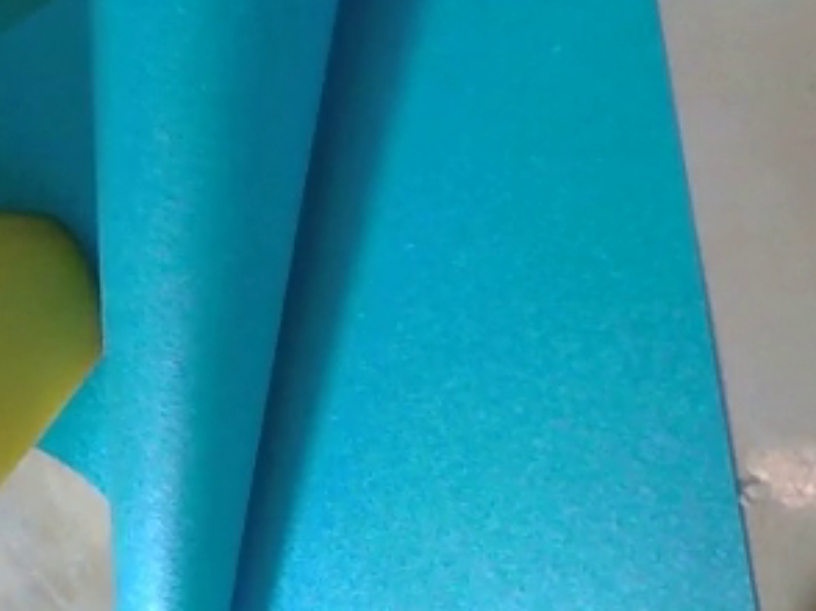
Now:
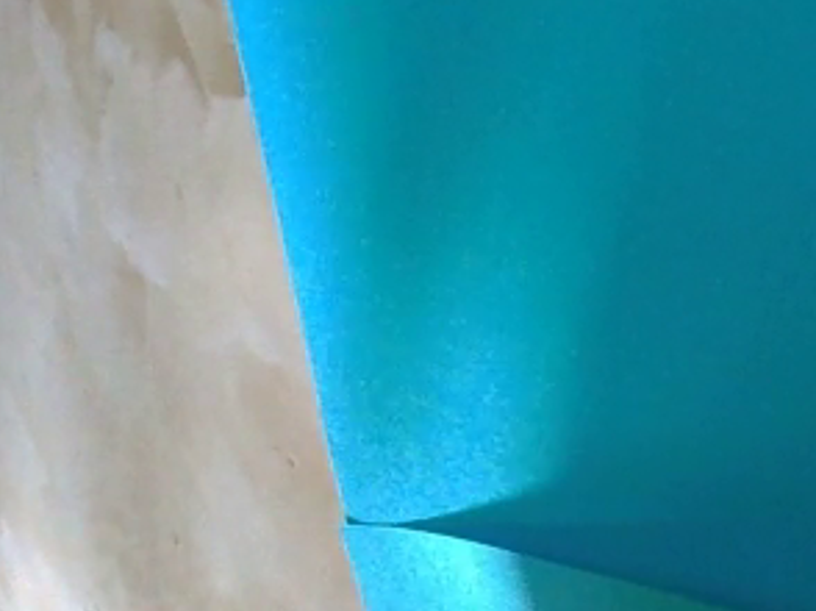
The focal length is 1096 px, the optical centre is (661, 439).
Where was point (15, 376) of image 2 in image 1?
out of view
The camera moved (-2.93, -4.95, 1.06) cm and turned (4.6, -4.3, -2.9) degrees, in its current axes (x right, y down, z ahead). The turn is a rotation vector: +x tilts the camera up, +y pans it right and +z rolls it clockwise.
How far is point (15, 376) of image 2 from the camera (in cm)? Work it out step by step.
Same point in image 1: out of view, so can't triangulate
Estimated depth ≈ 19.4 cm
